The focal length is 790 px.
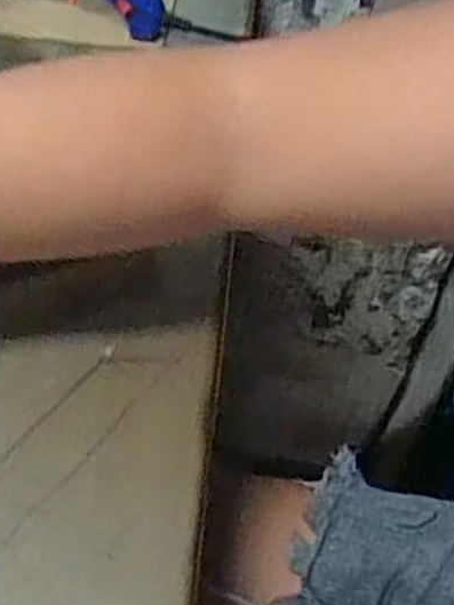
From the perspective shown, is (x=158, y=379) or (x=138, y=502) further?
(x=158, y=379)

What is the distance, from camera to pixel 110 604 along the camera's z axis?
0.303 meters

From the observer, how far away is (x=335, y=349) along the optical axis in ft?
2.901

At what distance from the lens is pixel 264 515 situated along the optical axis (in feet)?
1.661

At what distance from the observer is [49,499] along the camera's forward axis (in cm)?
32.7

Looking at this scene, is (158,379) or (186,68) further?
(158,379)

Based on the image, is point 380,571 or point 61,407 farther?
point 380,571

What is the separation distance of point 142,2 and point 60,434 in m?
0.292

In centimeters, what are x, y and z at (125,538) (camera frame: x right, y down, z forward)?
(-4.2, 9.8, 32.0)

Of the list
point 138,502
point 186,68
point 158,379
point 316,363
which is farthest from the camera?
point 316,363

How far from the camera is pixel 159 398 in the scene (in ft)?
1.179

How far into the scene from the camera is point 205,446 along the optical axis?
1.136 ft

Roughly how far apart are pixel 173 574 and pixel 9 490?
7.9 centimetres

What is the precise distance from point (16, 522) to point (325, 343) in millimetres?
595

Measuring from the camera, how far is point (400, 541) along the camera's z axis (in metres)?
0.480

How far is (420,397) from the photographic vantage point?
92.3 cm

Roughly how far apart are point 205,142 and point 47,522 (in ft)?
0.553

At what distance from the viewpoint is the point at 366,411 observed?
3.203 feet

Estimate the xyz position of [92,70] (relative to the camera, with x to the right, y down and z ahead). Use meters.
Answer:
(-0.049, -0.082, 0.280)

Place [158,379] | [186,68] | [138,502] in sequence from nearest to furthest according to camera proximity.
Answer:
[186,68] < [138,502] < [158,379]

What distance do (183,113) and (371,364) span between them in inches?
26.02

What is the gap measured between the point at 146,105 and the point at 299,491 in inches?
12.74

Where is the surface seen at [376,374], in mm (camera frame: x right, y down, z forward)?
(163, 82, 911)
